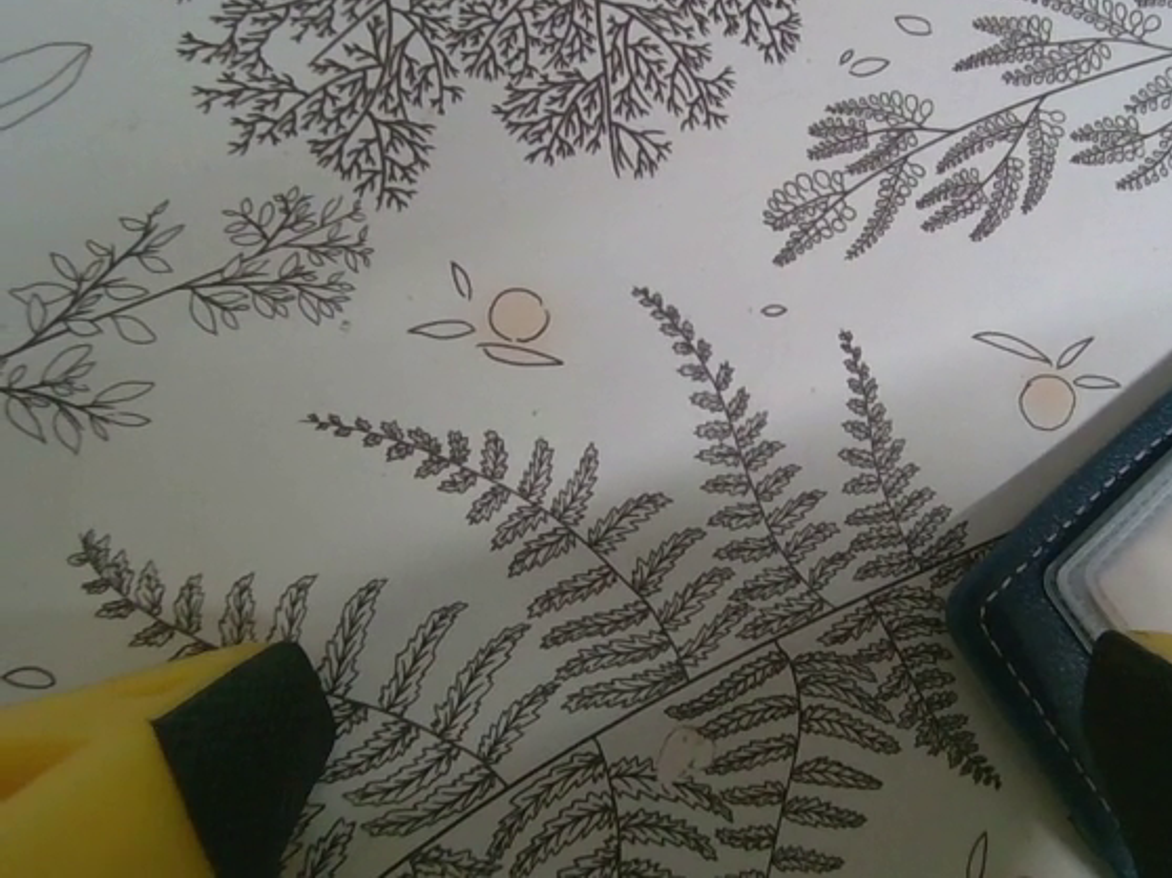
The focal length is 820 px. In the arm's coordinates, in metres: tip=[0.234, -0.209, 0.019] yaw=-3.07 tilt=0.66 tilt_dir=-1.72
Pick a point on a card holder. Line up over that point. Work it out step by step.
Card holder: at (1168, 536)
Where the gripper would land: (684, 664)
Gap right in the image ≈ 0.068 m
Gap up in the image ≈ 0.014 m
Image right, in the arm's axes = (cos(yaw), sin(yaw)) = (cos(-3.07), sin(-3.07)) = (-0.997, -0.072)
Image up, in the arm's axes = (-sin(yaw), cos(yaw)) = (0.072, -0.997)
Move = gap right × image right + gap up × image up = 0.068 × (-0.997, -0.072) + 0.014 × (0.072, -0.997) = (-0.067, -0.019) m
Target = tip + move = (0.234, -0.209) + (-0.067, -0.019) = (0.167, -0.228) m
Distance to move = √((-0.067)² + (-0.019)²) = 0.070 m
Already lined up (within 0.02 m)? 0.070 ≥ 0.02, so no
